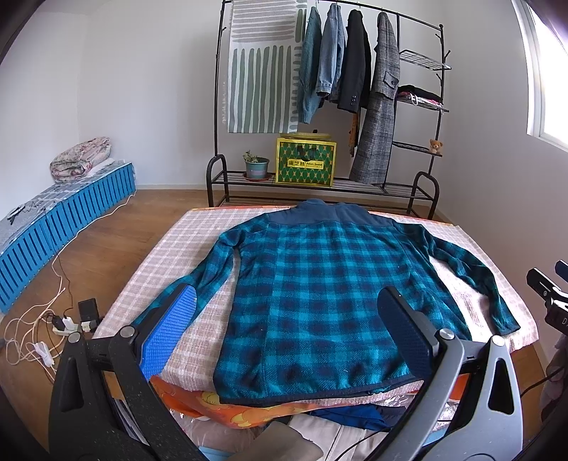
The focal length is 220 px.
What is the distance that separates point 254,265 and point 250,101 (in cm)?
99.5

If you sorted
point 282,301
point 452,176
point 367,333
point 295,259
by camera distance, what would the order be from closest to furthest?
point 367,333, point 282,301, point 295,259, point 452,176

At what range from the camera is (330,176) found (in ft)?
3.973

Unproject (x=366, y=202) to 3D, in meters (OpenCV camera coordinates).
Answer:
(0.610, -0.169, 1.536)

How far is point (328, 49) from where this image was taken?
29.14 inches

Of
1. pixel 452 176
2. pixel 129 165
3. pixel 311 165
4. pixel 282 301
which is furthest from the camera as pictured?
pixel 129 165

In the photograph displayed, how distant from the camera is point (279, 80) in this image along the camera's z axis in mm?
1025

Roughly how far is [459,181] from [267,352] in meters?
1.793

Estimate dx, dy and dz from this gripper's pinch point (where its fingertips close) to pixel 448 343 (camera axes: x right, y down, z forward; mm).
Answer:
(61, 9, -76)

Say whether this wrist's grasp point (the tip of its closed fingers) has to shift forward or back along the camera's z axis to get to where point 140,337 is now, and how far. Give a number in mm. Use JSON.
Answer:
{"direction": "back", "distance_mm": 69}

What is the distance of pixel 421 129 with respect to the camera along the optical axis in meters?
1.383

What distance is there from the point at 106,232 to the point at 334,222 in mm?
1480

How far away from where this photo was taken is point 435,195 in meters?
1.171

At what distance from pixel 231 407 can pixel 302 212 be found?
0.605m

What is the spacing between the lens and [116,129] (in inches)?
57.71

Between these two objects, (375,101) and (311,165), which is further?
(311,165)

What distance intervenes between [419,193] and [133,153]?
2.462m

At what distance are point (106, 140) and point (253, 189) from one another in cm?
155.5

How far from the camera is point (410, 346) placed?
0.068 m

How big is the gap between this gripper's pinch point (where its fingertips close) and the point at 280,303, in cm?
29.5

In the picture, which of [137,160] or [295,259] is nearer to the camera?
[295,259]

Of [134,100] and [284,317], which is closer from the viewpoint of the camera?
[284,317]

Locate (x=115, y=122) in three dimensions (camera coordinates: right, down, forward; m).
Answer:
(-1.590, -0.964, 1.432)

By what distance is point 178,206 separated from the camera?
154.4 centimetres

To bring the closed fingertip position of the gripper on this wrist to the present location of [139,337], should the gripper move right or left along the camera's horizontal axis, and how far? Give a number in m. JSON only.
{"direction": "left", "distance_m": 0.054}

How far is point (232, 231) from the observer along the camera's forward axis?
571 millimetres

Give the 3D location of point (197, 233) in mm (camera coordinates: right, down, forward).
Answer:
(-281, 26, 671)
